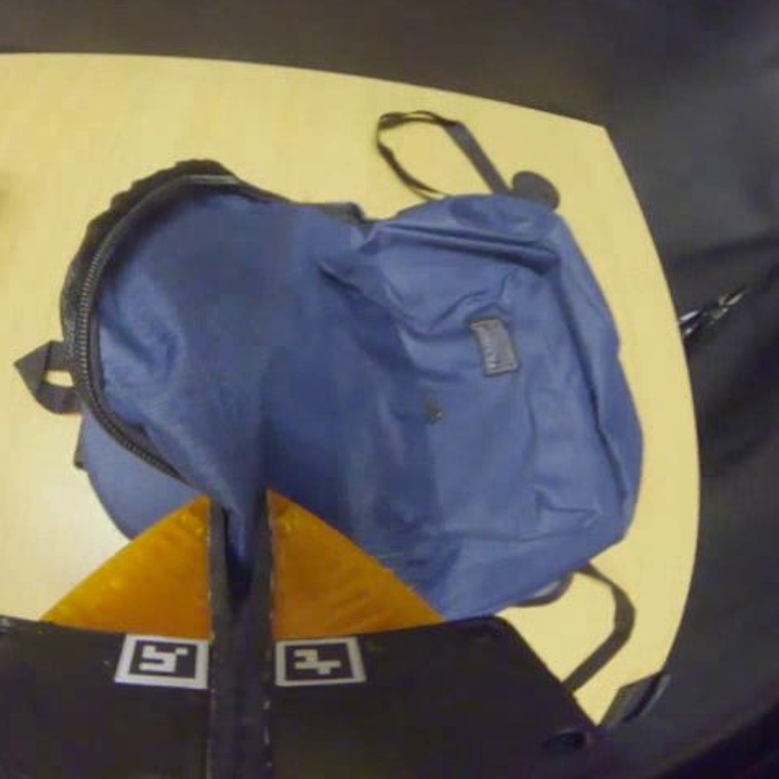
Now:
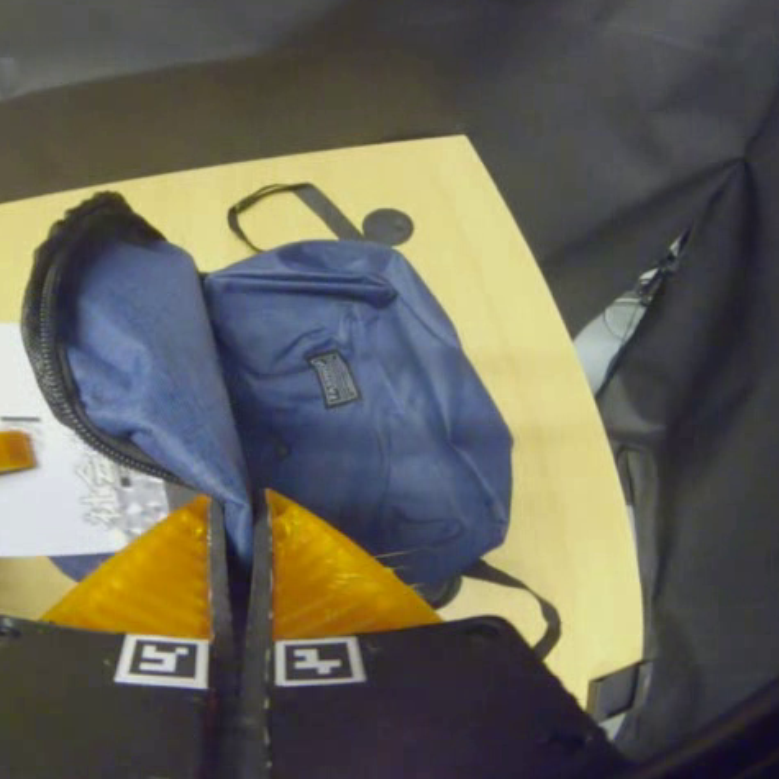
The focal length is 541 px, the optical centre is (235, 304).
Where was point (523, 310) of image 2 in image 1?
[640, 311]
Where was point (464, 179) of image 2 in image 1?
[603, 168]
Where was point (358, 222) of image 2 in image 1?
[507, 178]
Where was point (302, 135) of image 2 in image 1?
[465, 73]
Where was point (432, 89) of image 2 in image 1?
[599, 74]
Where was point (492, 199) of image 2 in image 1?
[627, 194]
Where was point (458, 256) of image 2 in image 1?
[599, 240]
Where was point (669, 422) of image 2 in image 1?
hidden
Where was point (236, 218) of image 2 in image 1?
[382, 133]
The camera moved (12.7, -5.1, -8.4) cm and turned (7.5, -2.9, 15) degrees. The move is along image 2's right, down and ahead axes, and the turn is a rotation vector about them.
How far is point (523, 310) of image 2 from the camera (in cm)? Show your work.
Same point in image 1: (640, 311)
Lens distortion: too large to triangulate
Depth ≈ 47.8 cm
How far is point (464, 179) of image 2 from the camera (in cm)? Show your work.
Same point in image 1: (603, 168)
Lens distortion: too large to triangulate
Depth ≈ 59.2 cm
